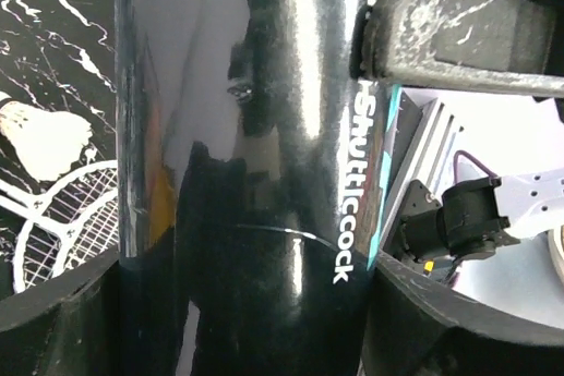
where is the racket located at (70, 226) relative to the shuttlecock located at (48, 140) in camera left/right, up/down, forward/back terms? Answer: right by 0.015 m, down by 0.071 m, forward by 0.007 m
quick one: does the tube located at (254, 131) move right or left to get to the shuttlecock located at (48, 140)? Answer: left
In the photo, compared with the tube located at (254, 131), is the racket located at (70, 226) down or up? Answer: down
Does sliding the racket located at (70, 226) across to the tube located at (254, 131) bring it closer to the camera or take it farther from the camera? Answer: closer
